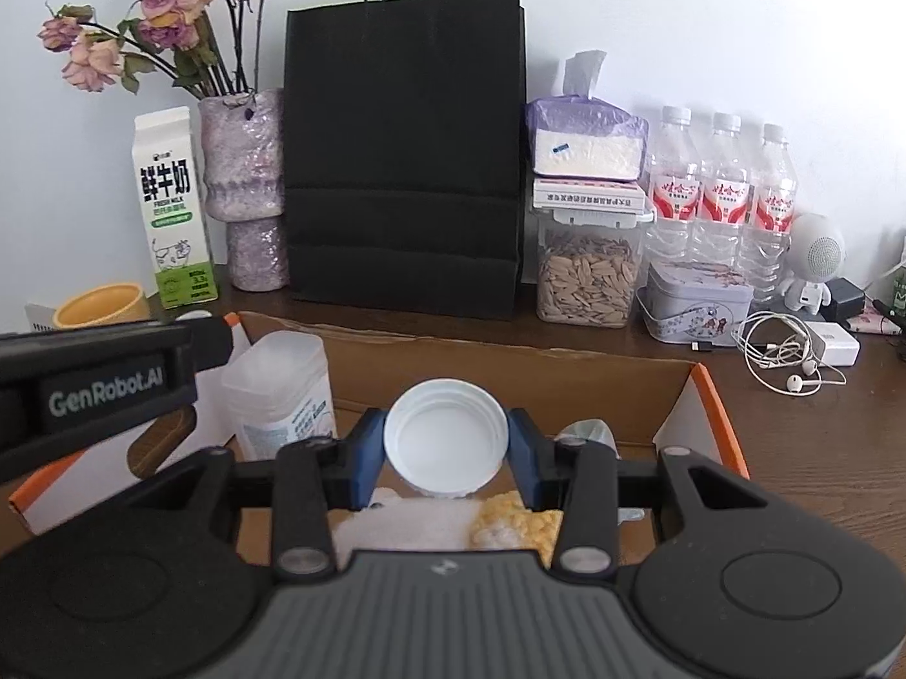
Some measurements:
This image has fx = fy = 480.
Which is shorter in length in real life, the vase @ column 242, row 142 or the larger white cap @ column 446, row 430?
larger white cap
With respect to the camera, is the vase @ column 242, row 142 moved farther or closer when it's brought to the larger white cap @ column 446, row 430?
closer
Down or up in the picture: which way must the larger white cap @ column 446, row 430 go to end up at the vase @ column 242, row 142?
up
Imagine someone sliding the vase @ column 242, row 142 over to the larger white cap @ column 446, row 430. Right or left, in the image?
right
